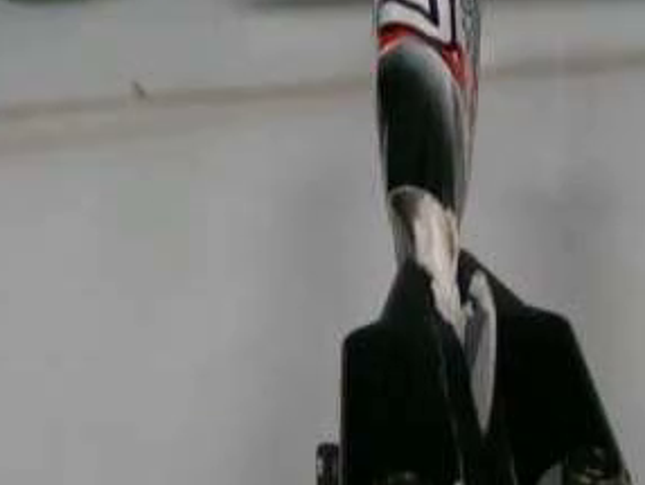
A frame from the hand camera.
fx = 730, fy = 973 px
measured depth of the spot at (89, 368)	246 millimetres
point-to-point distance the spot at (242, 459)–the spot at (89, 368)	67 millimetres
camera-nearest of the spot at (140, 341) and the spot at (510, 118)	the spot at (140, 341)
the spot at (186, 407) depth from viewpoint	228 millimetres
camera-to-spot at (271, 447) distance	212 millimetres
the spot at (242, 459) camera distance	212 millimetres
the spot at (619, 323) distance from lens	219 millimetres
